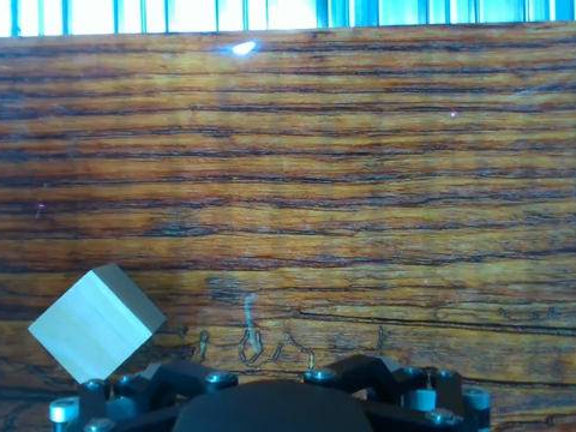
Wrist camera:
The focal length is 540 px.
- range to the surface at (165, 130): 16.4 inches
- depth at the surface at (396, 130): 16.6 inches
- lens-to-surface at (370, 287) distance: 16.5 inches
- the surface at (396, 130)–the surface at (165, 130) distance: 7.1 inches
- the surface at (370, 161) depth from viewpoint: 16.6 inches
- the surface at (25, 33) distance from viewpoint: 16.3 inches
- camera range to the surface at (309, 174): 16.5 inches
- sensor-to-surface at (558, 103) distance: 16.6 inches
